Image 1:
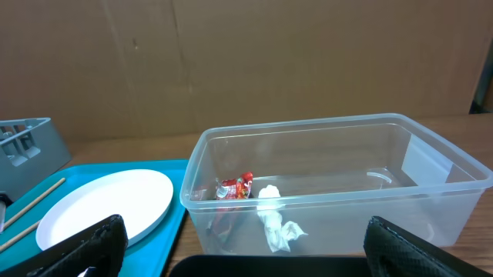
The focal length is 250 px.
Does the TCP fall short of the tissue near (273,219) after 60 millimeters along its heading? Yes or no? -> yes
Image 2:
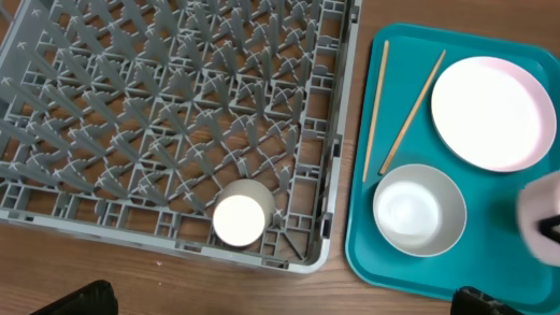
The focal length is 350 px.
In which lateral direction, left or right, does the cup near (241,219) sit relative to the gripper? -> left
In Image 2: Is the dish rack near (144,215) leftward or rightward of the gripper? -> left
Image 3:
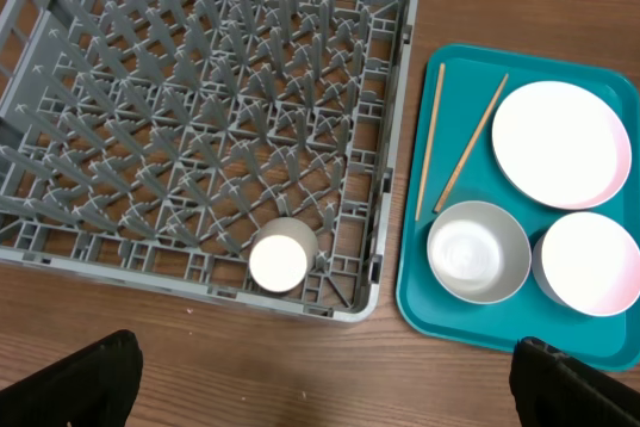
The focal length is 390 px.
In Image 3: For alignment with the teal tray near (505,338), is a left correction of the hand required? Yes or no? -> no
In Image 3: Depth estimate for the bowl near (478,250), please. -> 485 millimeters
